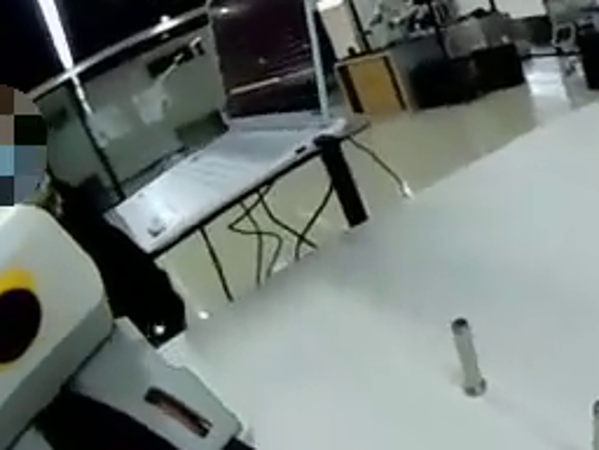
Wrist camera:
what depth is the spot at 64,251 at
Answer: That's 13.3 centimeters.
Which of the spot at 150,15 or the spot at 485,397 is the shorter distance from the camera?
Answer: Closer: the spot at 485,397
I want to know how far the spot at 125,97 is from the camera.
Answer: The camera is 569.6 centimeters from the spot at 125,97.
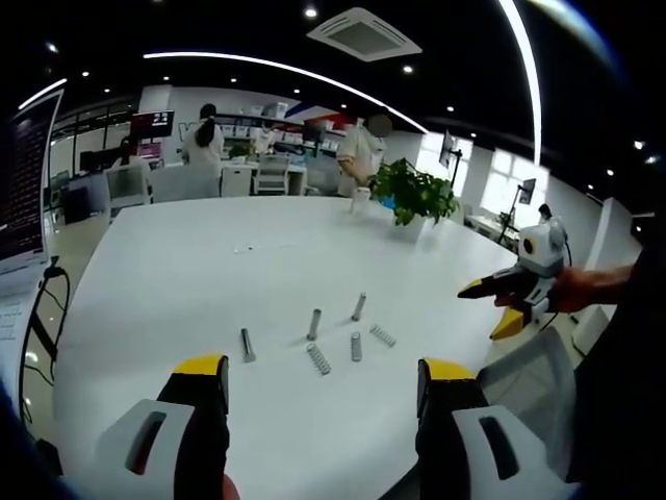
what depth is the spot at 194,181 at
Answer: That's 109.4 centimeters.
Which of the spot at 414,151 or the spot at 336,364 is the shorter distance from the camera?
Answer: Closer: the spot at 336,364
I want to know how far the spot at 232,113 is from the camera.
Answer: The camera is 418.8 centimeters from the spot at 232,113.
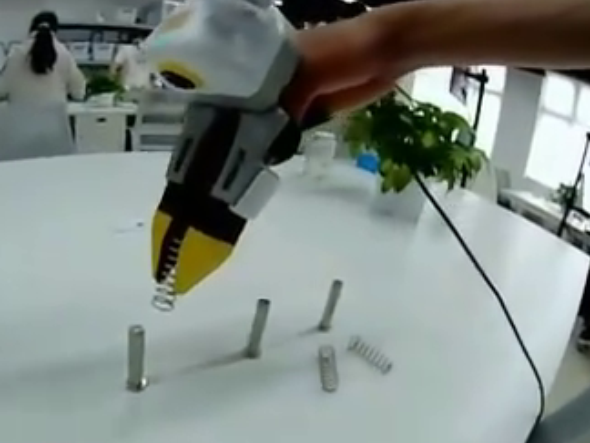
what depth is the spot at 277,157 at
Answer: That's 22.9 centimeters.
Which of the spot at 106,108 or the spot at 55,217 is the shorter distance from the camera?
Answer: Closer: the spot at 55,217
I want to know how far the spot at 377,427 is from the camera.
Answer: The camera is 28.8 centimeters from the spot at 377,427.
